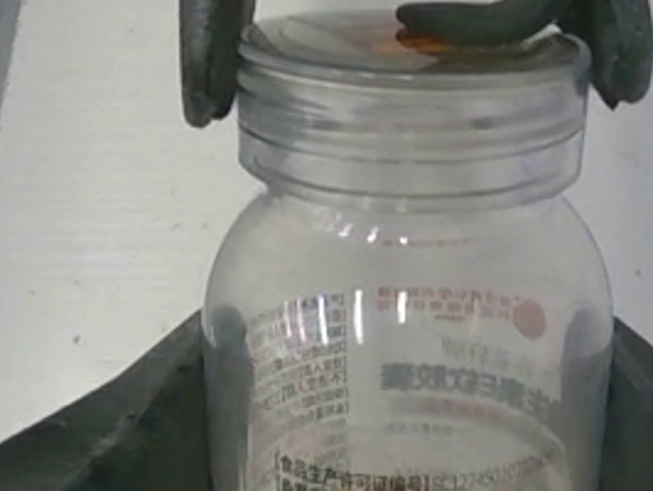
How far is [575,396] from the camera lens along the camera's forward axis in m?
0.109

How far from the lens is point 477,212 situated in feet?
0.325

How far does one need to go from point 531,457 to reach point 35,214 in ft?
0.888

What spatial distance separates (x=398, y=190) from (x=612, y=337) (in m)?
0.040

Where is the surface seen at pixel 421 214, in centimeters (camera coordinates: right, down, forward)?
(1.0, -0.3, 9.9)

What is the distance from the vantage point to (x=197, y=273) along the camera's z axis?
33.2 centimetres

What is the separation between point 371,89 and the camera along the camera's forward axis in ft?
0.302

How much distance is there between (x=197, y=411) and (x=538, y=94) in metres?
0.056

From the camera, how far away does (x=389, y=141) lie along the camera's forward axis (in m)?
0.094

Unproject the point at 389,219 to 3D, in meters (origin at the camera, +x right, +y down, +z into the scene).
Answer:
(0.007, -0.003, 0.100)

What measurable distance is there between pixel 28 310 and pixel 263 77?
25.6 cm

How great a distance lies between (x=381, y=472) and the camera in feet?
0.342

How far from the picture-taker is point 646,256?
1.037 feet

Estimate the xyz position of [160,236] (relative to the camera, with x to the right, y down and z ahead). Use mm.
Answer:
(-56, -3, 337)

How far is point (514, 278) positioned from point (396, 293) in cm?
1.3

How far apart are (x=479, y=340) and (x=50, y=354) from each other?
0.828ft

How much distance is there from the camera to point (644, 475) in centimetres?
10.1

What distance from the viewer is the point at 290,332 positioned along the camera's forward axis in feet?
0.346
